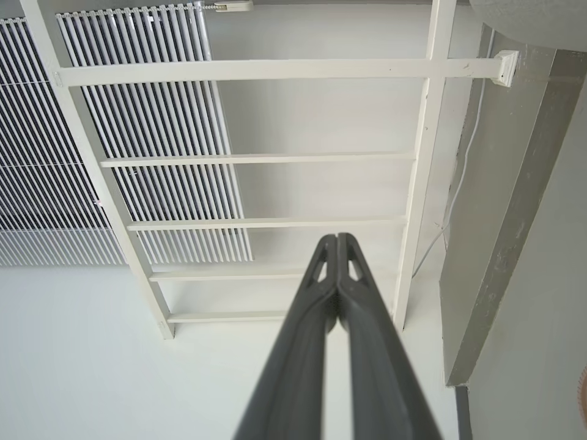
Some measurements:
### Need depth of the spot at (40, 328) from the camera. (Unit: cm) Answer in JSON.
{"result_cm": 122.1}

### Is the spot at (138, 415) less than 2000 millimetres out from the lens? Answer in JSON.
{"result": true}

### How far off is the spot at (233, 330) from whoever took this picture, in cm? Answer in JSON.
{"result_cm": 111.8}

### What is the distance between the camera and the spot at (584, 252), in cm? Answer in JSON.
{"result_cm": 48.2}

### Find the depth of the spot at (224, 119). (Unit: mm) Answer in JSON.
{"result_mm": 784}

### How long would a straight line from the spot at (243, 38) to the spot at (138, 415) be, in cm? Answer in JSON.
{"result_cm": 126.7}

